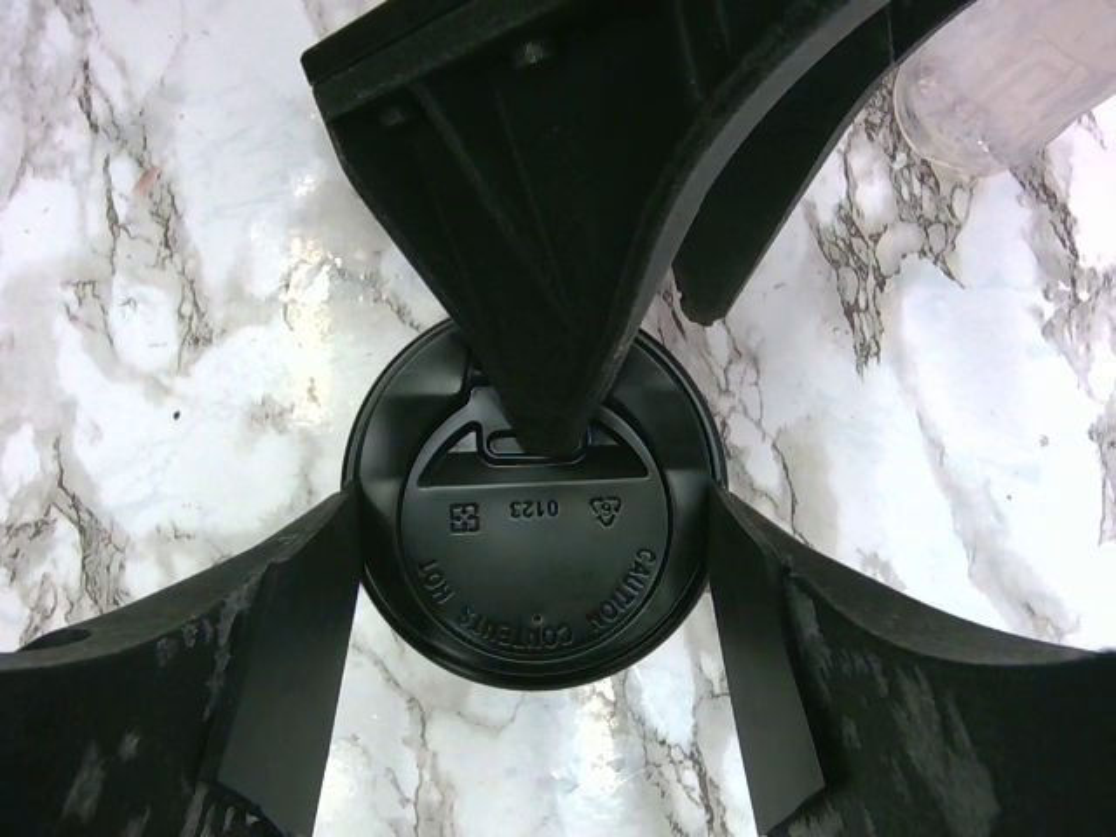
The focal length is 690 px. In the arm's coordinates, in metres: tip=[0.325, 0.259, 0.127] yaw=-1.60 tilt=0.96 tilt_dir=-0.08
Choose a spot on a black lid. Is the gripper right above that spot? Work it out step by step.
Black lid: pixel (529, 571)
Going straight down, the gripper lands at: (534, 512)
Offset right in the picture ≈ -0.002 m
Offset up in the picture ≈ -0.013 m
Picture right, in the arm's axes = (cos(yaw), sin(yaw)) = (cos(-1.60), sin(-1.60)) = (-0.029, -1.000)
Picture up, in the arm's axes = (-sin(yaw), cos(yaw)) = (1.000, -0.029)
Move = offset right × picture right + offset up × picture up = -0.002 × (-0.029, -1.000) + (-0.013) × (1.000, -0.029) = (-0.013, 0.002) m
Goal = tip + move = (0.325, 0.259) + (-0.013, 0.002) = (0.312, 0.261) m
Length of the move = √((-0.013)² + 0.002²) = 0.013 m
Lined up (within 0.02 m)? 0.013 < 0.02, so yes
